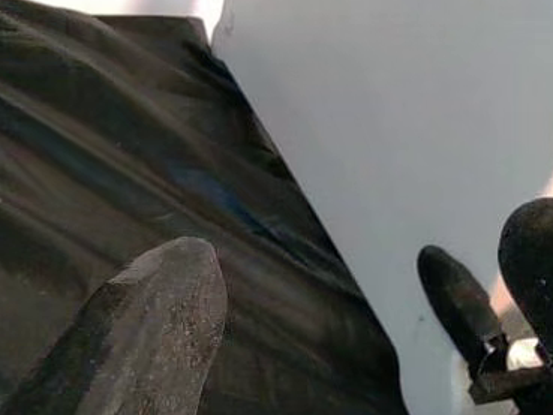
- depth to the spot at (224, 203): 0.468 m
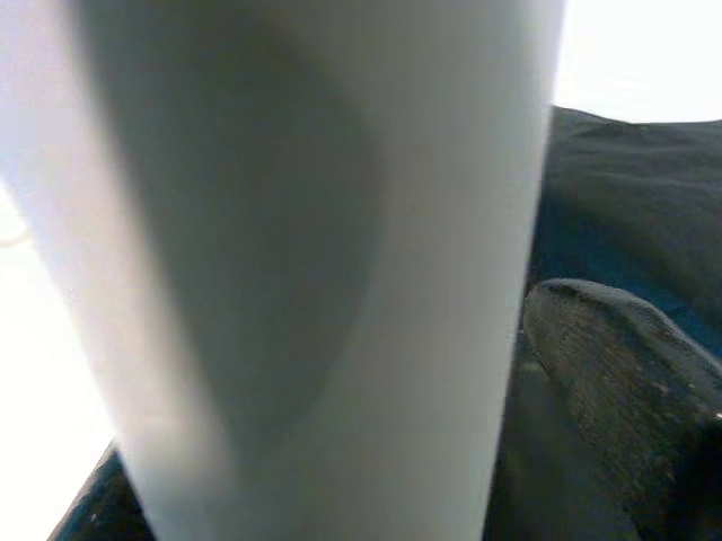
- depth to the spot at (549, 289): 0.068 m
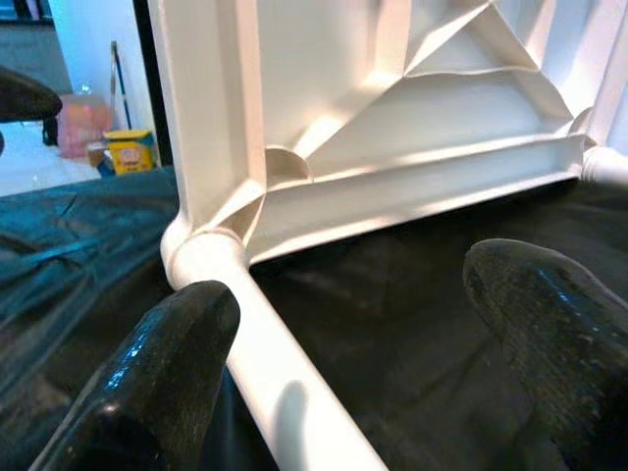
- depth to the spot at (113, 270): 0.330 m
